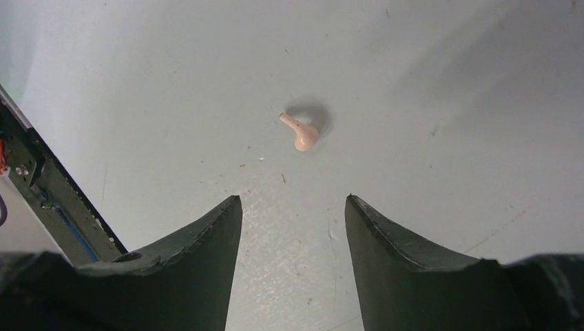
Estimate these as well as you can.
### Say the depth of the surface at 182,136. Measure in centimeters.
roughly 25.8 cm

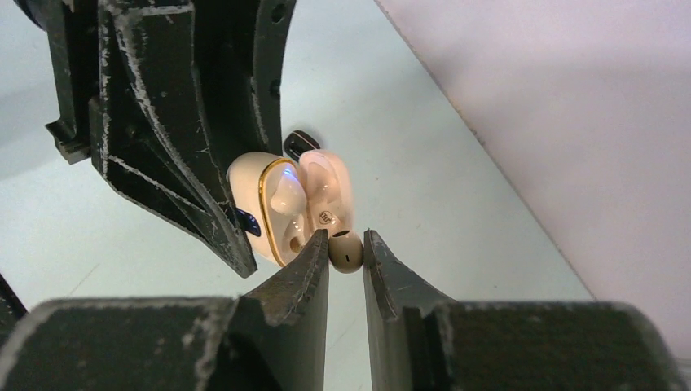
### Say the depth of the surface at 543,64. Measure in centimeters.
roughly 56.0 cm

